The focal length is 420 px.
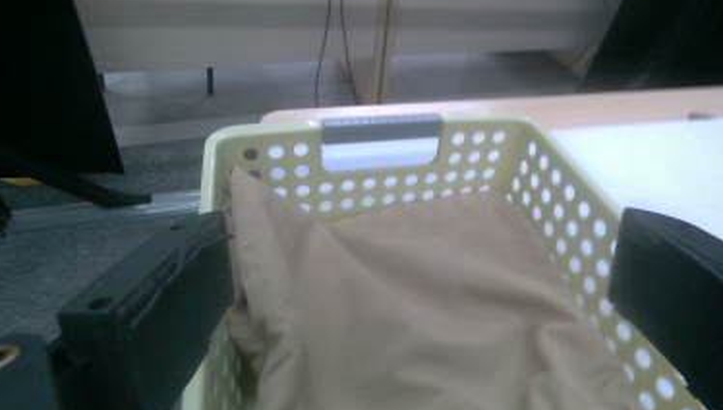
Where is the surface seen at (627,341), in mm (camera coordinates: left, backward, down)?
(-136, -208, 70)

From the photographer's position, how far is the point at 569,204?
9.63 inches

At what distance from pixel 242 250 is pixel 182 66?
128.8 centimetres

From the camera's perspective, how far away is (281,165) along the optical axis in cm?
26.1

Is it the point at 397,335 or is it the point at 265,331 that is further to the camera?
the point at 397,335

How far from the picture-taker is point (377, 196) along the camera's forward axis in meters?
0.292

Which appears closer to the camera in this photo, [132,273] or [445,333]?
[132,273]

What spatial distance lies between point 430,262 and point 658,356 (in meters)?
0.122

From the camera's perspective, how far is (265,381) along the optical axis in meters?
0.167

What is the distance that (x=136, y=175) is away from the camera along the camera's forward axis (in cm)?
127.4

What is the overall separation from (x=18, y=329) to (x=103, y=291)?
1143mm

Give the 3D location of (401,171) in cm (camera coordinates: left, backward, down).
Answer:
(-2.7, -28.5, -2.3)

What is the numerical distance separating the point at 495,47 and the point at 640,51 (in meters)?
0.500

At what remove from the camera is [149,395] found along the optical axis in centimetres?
6.6

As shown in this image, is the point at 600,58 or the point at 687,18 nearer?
the point at 687,18

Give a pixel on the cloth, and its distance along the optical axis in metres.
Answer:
(404, 308), 0.228 metres

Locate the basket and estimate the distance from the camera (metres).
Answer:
[551, 169], 0.258 metres

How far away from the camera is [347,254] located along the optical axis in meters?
0.250

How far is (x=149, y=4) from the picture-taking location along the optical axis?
3.812 ft
